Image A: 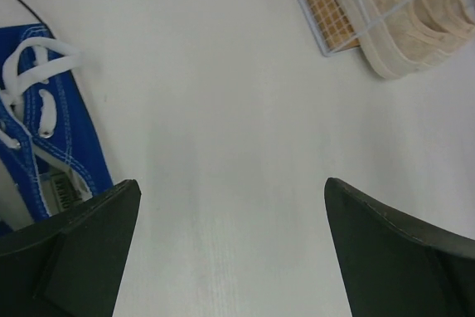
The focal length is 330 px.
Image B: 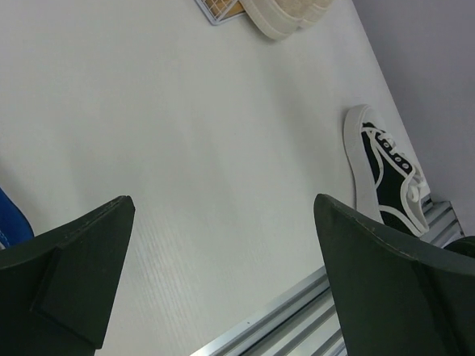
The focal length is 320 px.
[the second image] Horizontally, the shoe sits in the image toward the right.
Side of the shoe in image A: left.
